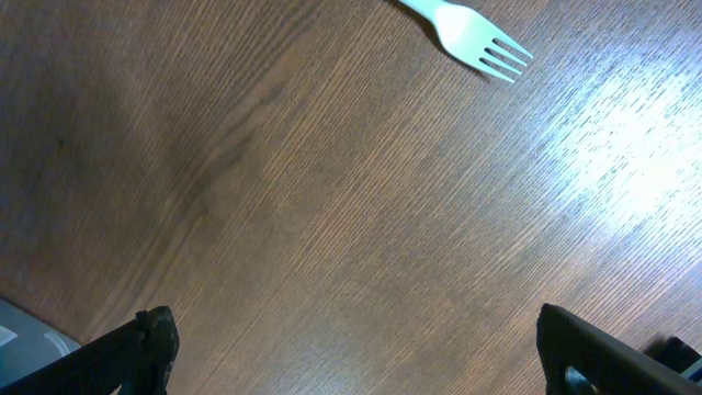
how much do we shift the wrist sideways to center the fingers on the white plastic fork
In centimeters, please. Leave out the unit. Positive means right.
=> +6.9
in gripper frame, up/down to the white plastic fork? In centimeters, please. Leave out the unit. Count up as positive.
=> +7.1
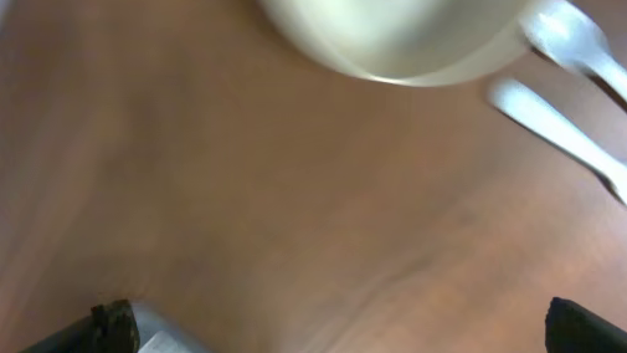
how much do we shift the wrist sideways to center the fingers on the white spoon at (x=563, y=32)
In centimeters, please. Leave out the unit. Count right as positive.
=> +15.2
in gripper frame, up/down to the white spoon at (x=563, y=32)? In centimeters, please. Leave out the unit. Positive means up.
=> +4.7
